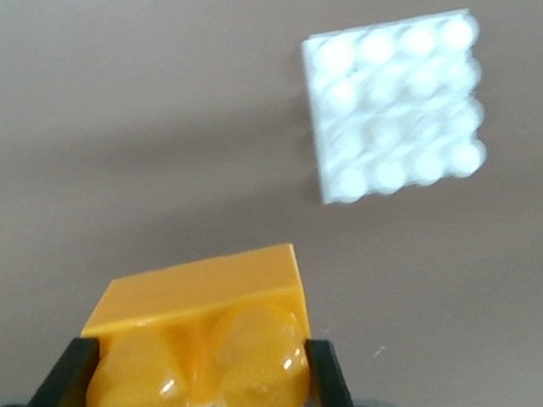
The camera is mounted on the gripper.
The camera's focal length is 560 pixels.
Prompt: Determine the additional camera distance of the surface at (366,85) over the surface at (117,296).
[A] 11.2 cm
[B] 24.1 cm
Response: [B]

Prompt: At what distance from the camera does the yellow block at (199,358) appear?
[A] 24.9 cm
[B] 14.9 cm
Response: [B]

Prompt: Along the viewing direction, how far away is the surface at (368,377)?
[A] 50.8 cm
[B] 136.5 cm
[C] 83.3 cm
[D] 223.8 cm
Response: [A]

